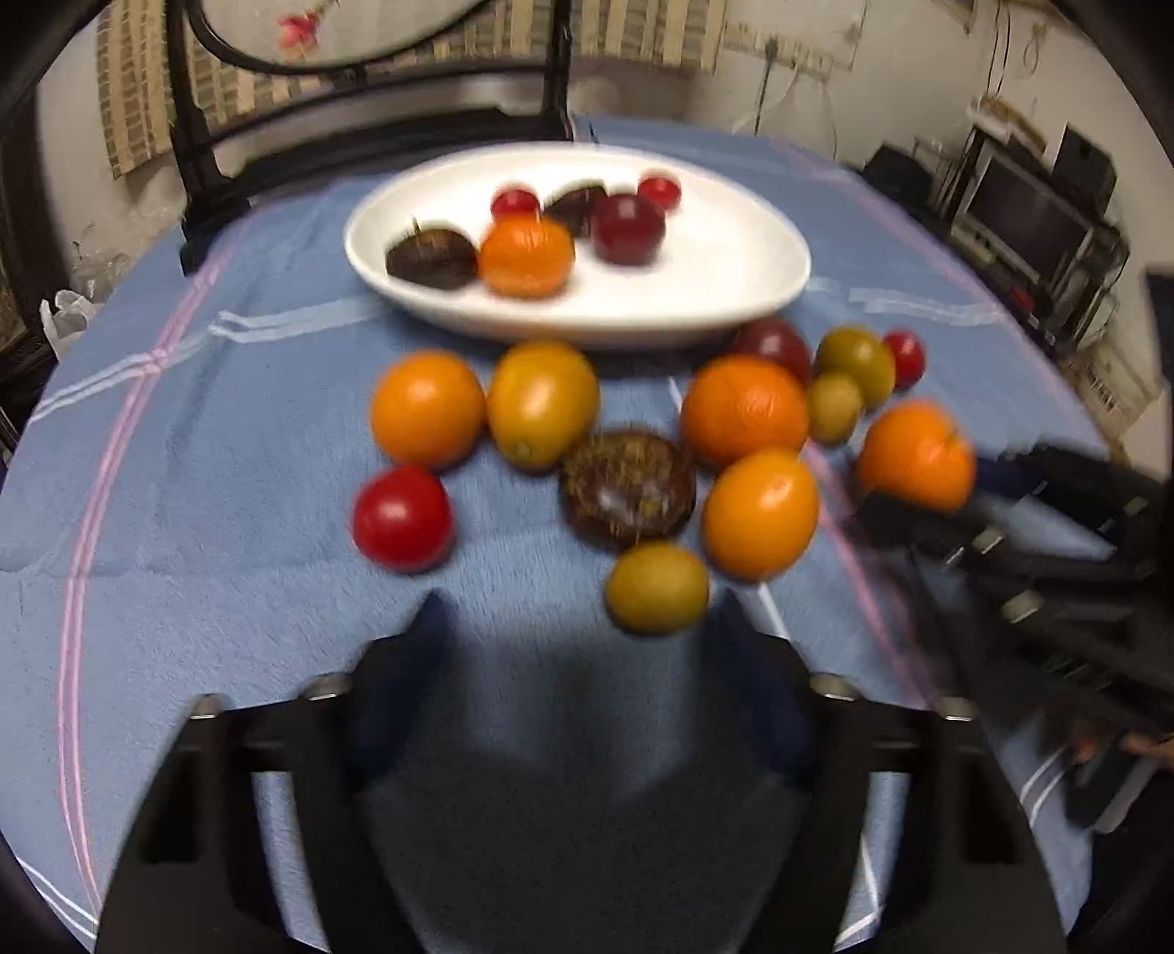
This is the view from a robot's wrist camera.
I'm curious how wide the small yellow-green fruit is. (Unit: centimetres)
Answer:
2.9
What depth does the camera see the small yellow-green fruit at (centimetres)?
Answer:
11.2
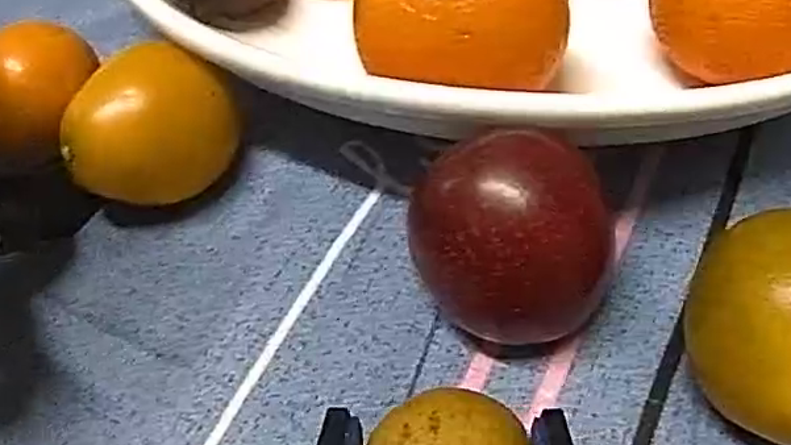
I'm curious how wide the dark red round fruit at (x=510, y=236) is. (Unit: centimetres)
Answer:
3.5
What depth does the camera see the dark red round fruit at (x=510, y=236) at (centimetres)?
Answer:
13.5
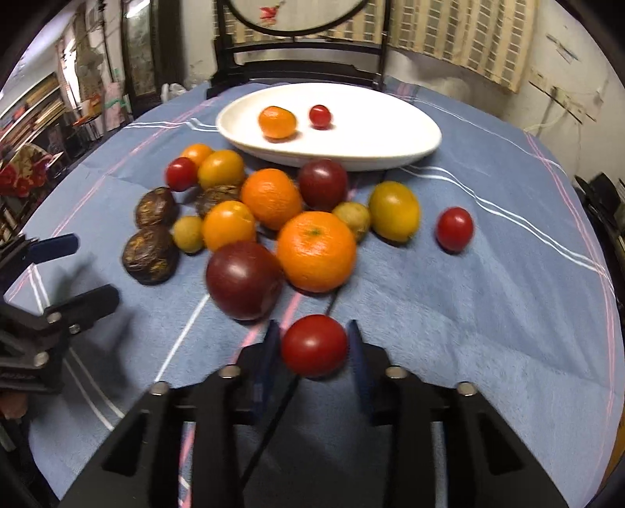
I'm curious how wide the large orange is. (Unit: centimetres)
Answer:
4.3
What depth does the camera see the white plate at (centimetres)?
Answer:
17.9
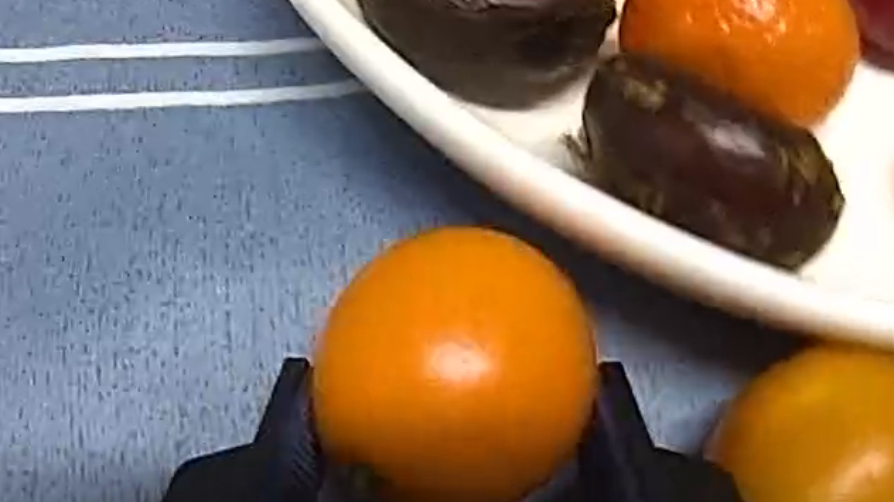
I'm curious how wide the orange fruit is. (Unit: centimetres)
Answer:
3.5
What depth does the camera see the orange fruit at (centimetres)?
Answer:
9.8
